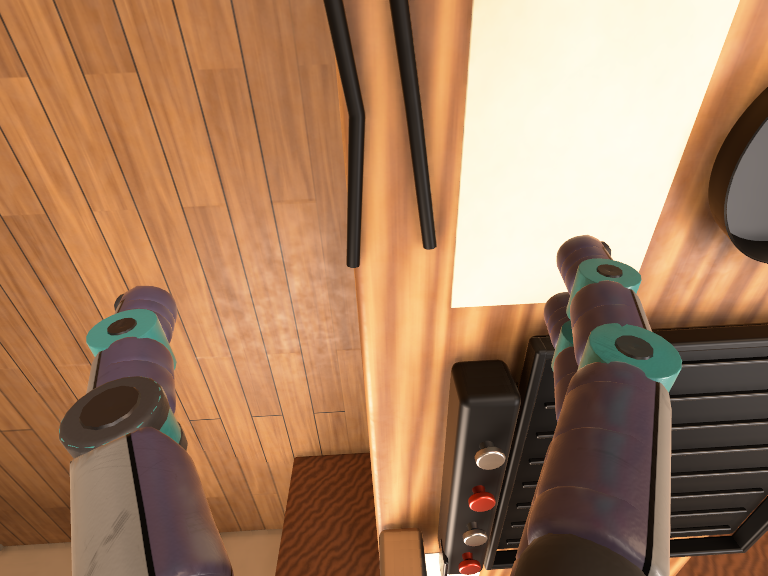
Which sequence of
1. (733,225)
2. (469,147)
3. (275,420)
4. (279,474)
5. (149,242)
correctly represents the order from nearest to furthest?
(469,147) → (733,225) → (149,242) → (275,420) → (279,474)

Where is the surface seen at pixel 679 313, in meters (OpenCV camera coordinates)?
(0.446, 0.038, 0.591)

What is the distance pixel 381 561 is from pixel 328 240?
0.902m

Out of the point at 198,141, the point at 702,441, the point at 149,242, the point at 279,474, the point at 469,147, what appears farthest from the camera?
the point at 279,474

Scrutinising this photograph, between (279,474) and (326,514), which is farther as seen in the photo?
(279,474)

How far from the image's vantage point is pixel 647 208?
0.491m

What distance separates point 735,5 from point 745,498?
0.970 m

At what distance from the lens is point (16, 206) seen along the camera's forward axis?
120.4 centimetres

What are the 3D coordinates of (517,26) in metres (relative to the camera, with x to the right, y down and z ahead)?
(0.130, -0.254, 0.380)

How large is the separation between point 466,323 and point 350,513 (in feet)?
4.831

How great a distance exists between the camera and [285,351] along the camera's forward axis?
157.0 cm

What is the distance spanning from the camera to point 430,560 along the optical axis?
0.994m

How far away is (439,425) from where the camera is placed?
2.328 ft

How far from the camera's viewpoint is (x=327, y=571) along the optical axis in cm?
151.7

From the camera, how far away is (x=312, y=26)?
98.8 cm

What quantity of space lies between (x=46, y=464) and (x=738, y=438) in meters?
2.632

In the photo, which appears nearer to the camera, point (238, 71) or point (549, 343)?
point (549, 343)

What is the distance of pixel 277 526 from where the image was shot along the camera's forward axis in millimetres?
2301

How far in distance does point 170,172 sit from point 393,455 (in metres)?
1.023

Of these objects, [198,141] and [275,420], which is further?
[275,420]

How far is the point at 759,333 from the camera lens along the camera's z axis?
55.5cm

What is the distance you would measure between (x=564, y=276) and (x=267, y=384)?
5.586 ft

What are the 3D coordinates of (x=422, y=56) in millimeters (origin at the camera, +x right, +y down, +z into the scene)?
(39, -233, 394)
